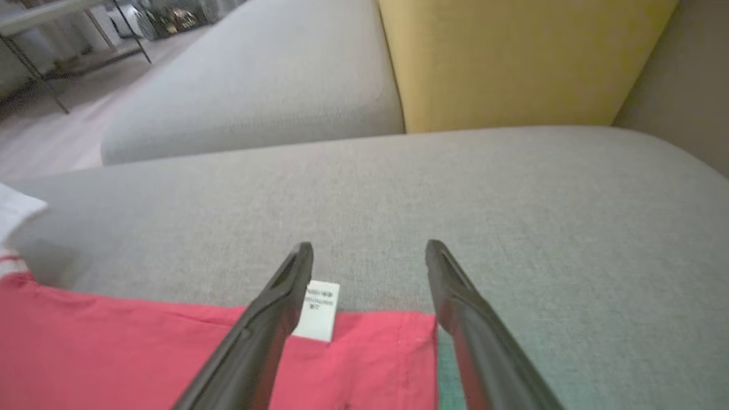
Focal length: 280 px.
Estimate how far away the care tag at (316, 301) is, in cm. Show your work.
True size: about 3.4 cm
Edges: (311, 339), (320, 281)
Apparent size = sqrt((320 - 311)^2 + (339 - 281)^2) = 59 px
Depth = focal length * true size / apparent size = 280 * 3.4 / 59 = 16.1 cm
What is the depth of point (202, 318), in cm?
17.1
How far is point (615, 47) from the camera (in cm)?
32.0
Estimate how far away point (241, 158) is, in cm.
31.6
